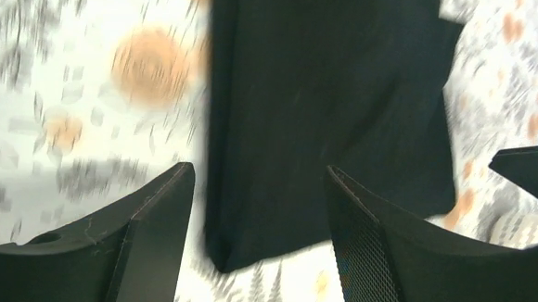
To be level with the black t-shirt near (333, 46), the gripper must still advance 125 mm.
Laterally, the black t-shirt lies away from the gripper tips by 53 mm right.
